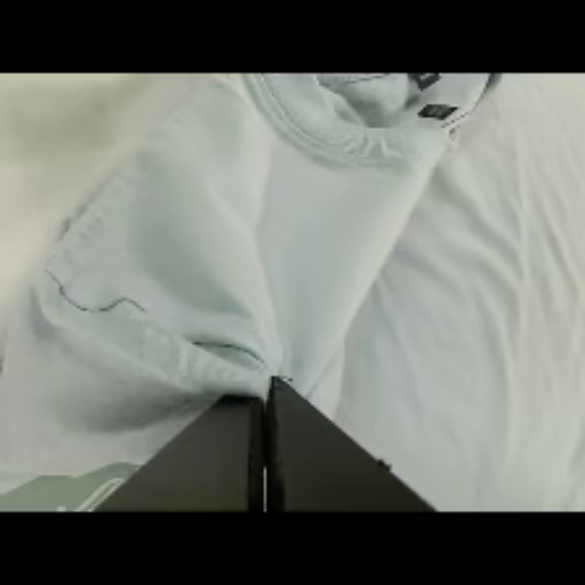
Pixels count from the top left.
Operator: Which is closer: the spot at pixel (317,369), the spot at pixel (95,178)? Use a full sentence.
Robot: For the spot at pixel (317,369) versus the spot at pixel (95,178), closer to the camera is the spot at pixel (95,178).
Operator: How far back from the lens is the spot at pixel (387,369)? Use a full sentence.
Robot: The estimated depth of the spot at pixel (387,369) from the camera is 14.0 inches.
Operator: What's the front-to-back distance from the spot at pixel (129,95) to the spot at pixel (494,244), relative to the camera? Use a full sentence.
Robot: The depth offset of the spot at pixel (494,244) relative to the spot at pixel (129,95) is 5.8 inches.
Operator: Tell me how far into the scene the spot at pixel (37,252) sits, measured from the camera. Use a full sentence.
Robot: The camera sees the spot at pixel (37,252) at a depth of 9.4 inches.
